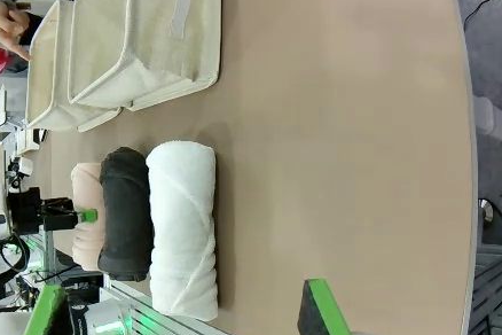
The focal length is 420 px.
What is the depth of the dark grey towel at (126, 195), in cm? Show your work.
Physical span: about 20.8 cm
Opposite edges: (125, 280), (127, 148)
Span in the image = sqrt((127 - 125)^2 + (280 - 148)^2) = 132 px
Distance from the camera = focal length * physical span / span in the image = 420 * 20.8 / 132 = 66.2 cm
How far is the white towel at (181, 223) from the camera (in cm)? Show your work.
Physical span: about 20.6 cm
Opposite edges: (180, 141), (183, 315)
Span in the image = sqrt((183 - 180)^2 + (315 - 141)^2) = 174 px
Distance from the camera = focal length * physical span / span in the image = 420 * 20.6 / 174 = 49.7 cm
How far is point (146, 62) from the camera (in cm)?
45.7
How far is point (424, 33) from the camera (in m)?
0.280
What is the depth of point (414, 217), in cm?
29.5
